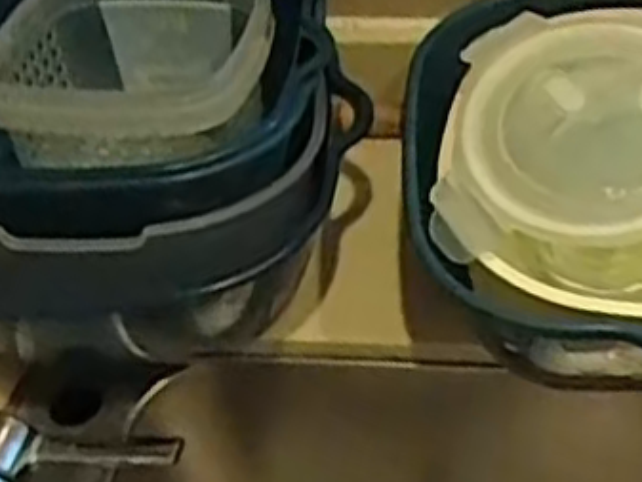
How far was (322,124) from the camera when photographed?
597mm

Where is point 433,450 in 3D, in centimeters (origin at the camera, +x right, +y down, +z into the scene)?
(7.4, 13.8, 77.7)

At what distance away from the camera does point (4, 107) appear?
21.66 inches

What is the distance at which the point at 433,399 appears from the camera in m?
0.756

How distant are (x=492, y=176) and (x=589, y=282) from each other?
65 mm

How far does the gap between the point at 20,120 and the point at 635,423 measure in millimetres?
404

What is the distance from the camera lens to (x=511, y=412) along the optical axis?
2.442 ft

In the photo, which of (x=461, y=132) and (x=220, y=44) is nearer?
(x=461, y=132)

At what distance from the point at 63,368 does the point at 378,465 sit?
0.822ft

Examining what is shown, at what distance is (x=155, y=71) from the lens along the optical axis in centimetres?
66.4

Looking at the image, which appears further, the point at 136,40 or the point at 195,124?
the point at 136,40

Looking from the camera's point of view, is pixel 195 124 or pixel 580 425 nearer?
pixel 195 124

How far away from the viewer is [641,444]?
72.8 cm

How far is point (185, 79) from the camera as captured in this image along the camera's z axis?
0.662 meters

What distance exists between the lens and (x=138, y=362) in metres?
0.612

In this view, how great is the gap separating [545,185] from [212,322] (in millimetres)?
186

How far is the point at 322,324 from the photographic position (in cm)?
61.5

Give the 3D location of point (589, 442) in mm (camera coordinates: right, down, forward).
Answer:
(171, 129, 744)

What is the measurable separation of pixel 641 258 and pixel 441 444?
308 millimetres

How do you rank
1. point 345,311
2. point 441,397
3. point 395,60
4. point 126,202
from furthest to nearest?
1. point 441,397
2. point 395,60
3. point 345,311
4. point 126,202

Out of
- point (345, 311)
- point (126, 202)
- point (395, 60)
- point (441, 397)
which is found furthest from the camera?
point (441, 397)

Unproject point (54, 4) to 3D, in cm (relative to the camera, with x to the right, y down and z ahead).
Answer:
(-13.7, -12.3, 62.5)
